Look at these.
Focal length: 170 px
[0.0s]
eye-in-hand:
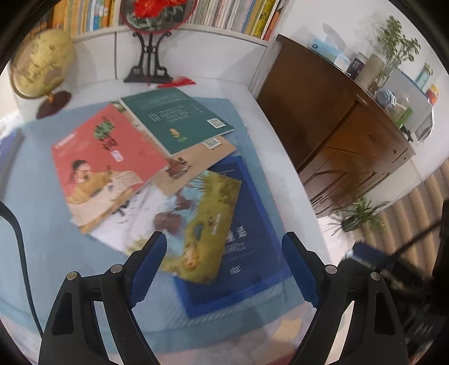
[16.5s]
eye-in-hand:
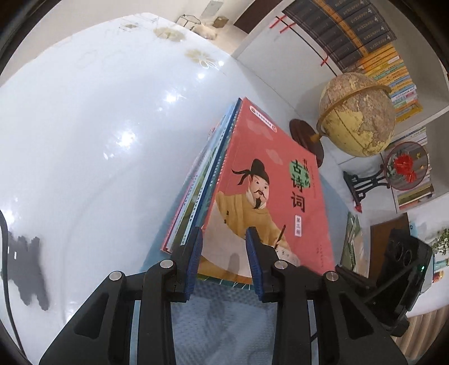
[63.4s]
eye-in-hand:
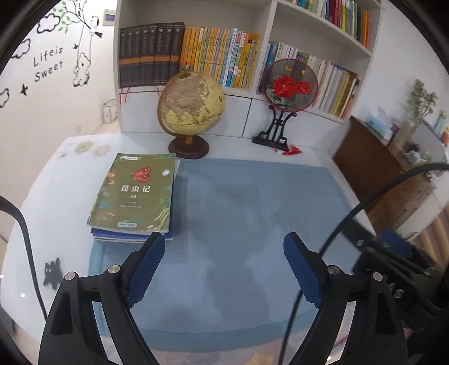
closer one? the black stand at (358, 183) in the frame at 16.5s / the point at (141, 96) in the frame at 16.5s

The point at (141, 96) in the frame at 16.5s

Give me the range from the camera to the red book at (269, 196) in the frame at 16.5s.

Around 0.179 meters

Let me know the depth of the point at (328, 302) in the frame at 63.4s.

Around 0.050 meters

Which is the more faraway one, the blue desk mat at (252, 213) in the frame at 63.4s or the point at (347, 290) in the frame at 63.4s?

The blue desk mat at (252, 213) in the frame at 63.4s

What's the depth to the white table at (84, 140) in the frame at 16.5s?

Around 0.137 meters

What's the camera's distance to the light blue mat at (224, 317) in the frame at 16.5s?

Around 0.148 meters

